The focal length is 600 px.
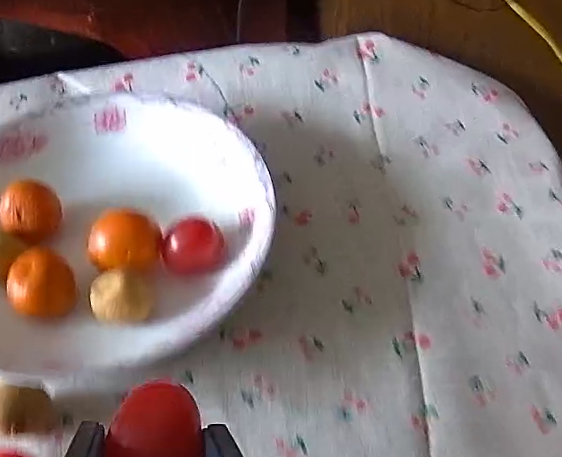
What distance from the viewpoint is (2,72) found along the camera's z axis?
1.501 feet

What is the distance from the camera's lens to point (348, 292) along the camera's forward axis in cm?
29.0

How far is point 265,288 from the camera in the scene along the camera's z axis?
11.43 inches

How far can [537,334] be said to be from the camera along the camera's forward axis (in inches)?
10.87

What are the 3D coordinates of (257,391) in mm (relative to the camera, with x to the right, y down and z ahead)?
(-9, 71, 256)

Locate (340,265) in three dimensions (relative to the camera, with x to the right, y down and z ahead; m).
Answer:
(0.030, 0.018, 0.301)

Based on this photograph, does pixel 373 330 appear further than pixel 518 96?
No

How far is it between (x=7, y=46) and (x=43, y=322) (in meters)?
0.29

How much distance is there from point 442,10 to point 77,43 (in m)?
0.28

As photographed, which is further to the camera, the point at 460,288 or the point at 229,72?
the point at 229,72

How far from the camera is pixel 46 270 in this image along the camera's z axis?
0.837ft

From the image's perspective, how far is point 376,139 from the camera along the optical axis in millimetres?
358

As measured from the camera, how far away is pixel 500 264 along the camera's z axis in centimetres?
30.2

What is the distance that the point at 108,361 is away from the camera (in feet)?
0.81

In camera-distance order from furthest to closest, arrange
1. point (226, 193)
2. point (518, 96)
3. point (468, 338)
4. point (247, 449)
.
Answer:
1. point (518, 96)
2. point (226, 193)
3. point (468, 338)
4. point (247, 449)

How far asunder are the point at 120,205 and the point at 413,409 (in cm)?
18.3

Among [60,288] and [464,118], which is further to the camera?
[464,118]

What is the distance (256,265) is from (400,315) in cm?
7.8

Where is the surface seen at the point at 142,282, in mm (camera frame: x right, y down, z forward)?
(-61, 24, 258)

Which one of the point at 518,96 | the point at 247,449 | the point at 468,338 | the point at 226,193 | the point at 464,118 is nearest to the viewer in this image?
the point at 247,449

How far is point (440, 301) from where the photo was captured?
288mm

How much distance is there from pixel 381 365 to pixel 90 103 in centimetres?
21.7

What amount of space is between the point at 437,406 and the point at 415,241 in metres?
0.09
